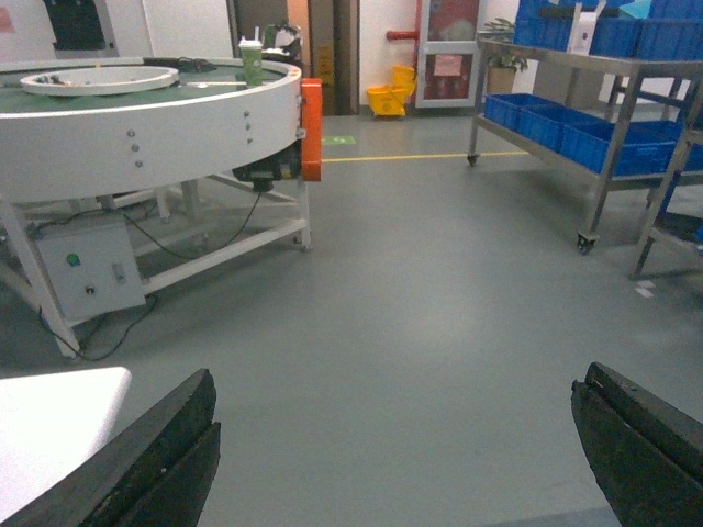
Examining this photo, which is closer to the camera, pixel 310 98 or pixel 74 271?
pixel 74 271

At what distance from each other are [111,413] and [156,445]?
0.423m

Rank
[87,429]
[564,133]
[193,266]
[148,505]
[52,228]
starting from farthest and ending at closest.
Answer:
[564,133], [193,266], [52,228], [87,429], [148,505]

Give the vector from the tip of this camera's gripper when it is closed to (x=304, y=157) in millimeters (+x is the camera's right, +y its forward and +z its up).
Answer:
(-253, 1815, 528)

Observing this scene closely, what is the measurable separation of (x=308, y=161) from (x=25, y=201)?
1018mm

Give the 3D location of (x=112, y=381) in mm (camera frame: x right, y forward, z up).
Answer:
(-251, 446, -108)

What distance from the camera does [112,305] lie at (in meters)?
1.553

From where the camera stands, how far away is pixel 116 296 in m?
1.544

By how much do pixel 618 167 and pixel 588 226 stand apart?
1.024 feet

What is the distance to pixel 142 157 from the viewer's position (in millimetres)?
1323

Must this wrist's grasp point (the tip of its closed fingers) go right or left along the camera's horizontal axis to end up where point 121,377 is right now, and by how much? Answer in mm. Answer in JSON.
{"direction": "left", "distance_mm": 255}

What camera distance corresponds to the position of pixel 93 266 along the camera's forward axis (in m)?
1.457

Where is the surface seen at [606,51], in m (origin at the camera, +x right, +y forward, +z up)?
(1.303, 2.347, 1.192)

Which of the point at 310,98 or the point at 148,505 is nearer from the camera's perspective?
the point at 148,505

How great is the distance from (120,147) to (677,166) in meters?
2.064

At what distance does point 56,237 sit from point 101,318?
0.558 m

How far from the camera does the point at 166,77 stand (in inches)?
73.23

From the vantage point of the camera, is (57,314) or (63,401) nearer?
(63,401)

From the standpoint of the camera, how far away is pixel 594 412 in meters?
0.095

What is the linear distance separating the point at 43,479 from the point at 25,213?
1407mm

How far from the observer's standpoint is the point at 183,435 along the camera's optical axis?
83 millimetres

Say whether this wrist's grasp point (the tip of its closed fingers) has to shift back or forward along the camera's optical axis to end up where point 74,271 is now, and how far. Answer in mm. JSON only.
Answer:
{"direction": "forward", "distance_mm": 1333}

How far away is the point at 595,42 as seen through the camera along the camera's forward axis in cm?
240.2

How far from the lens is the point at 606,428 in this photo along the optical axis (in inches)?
3.64

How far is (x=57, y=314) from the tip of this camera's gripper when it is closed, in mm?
1716

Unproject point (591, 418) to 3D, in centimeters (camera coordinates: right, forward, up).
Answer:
(5.1, 9.8, -3.2)

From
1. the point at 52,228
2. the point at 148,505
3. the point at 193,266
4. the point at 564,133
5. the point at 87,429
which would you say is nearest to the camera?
the point at 148,505
